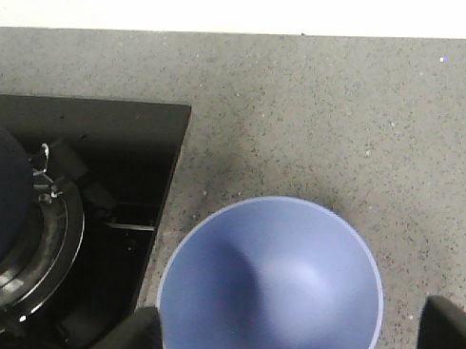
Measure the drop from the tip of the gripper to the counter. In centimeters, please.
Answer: 24.8
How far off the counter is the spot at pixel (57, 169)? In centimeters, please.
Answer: 4.0
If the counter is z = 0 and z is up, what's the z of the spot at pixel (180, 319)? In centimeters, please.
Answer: 4.2
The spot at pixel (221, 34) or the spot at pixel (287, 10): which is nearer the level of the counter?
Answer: spot at pixel (221, 34)
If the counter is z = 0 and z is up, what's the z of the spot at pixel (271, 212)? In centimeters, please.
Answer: 6.4
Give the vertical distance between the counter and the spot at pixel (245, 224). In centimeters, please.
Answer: 5.6
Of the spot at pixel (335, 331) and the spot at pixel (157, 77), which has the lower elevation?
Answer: spot at pixel (157, 77)
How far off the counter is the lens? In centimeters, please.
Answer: 36.7
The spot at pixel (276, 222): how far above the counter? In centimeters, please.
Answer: 5.6
